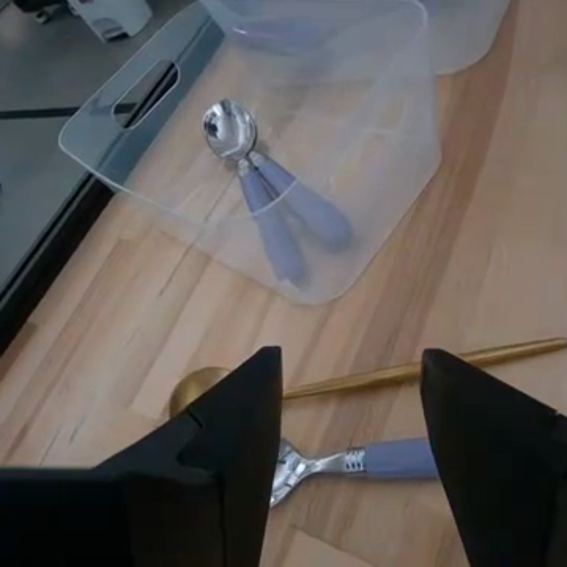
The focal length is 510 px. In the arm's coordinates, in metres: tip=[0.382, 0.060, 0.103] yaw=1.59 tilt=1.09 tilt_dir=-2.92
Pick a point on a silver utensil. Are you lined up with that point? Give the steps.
Silver utensil: pixel (342, 462)
Spot straight below the gripper: (449, 517)
Gap right in the image ≈ -0.038 m
Gap up in the image ≈ 0.023 m
Image right, in the arm's axes = (cos(yaw), sin(yaw)) = (cos(1.59), sin(1.59)) = (-0.019, 1.000)
Image up, in the arm's axes = (-sin(yaw), cos(yaw)) = (-1.000, -0.019)
Move = gap right × image right + gap up × image up = -0.038 × (-0.019, 1.000) + 0.023 × (-1.000, -0.019) = (-0.022, -0.038) m
New position = tip + move = (0.382, 0.060) + (-0.022, -0.038) = (0.360, 0.022) m
Length of the move = √((-0.022)² + (-0.038)²) = 0.044 m
Lined up (within 0.02 m)? 0.044 ≥ 0.02, so no
